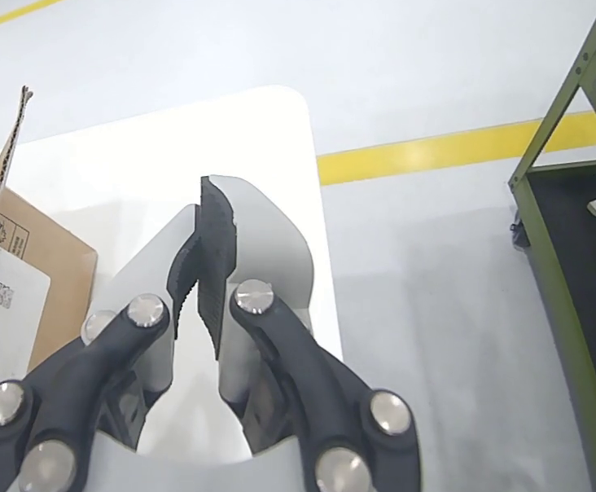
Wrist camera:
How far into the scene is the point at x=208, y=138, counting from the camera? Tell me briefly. Somewhere near 43.4 cm.
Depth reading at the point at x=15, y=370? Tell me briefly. It's 27.5 cm away.
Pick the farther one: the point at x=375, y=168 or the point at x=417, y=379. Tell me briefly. The point at x=375, y=168 is further.
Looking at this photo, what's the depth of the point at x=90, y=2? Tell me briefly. 169.0 cm, roughly.
